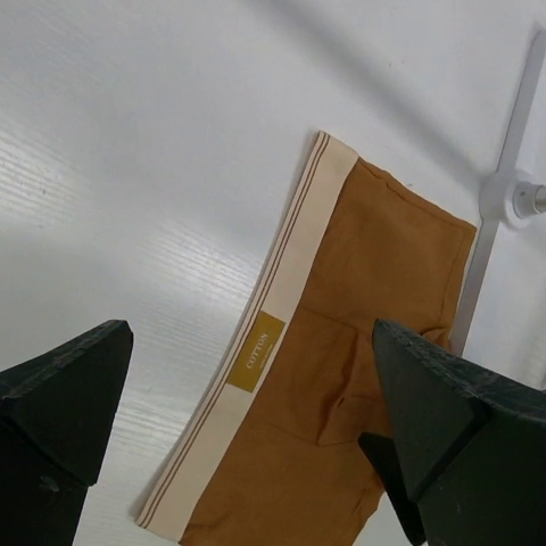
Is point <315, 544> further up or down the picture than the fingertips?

Down.

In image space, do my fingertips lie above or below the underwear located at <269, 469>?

Above.

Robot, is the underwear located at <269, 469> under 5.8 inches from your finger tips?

No.

